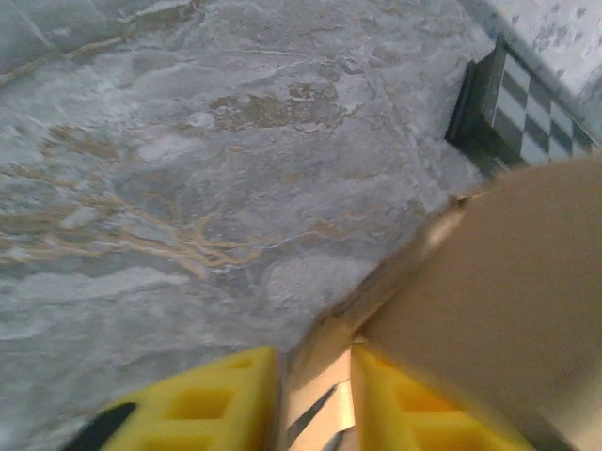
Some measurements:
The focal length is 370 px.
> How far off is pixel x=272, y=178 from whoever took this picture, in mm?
241 mm
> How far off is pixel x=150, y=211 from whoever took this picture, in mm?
193 mm
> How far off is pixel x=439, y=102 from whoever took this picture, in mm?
389 mm
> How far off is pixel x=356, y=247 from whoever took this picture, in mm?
254 mm
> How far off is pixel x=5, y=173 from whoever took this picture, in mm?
166 mm
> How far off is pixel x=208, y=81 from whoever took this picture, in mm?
245 mm
